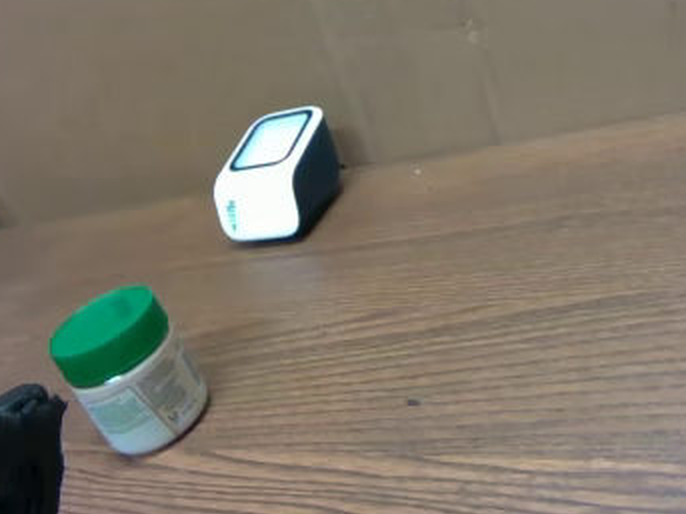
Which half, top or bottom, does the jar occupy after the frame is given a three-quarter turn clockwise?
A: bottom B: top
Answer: A
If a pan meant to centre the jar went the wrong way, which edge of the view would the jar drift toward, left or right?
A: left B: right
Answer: A
